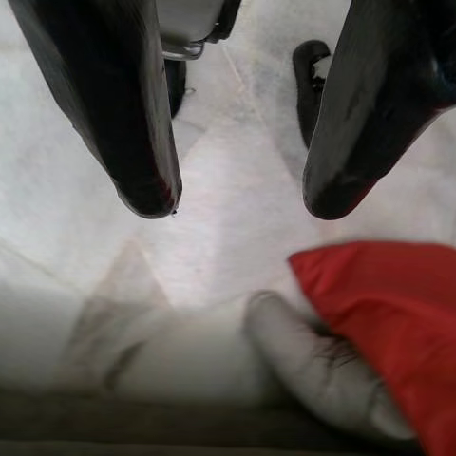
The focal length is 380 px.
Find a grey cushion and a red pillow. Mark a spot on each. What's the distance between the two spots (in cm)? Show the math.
Grey cushion: at (313, 366), depth ~ 56.9 cm
Red pillow: at (416, 332), depth ~ 47.1 cm
Gap in the image plane ~ 13.5 cm
Depth gap = 56.9 - 47.1 = 9.8 cm
Distance = sqrt(gap in the image plane**2 + depth gap**2) = sqrt(13.5**2 + 9.8**2) = 16.7 cm
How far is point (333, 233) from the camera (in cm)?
69.1
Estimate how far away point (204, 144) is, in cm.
62.1
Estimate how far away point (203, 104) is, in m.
0.61
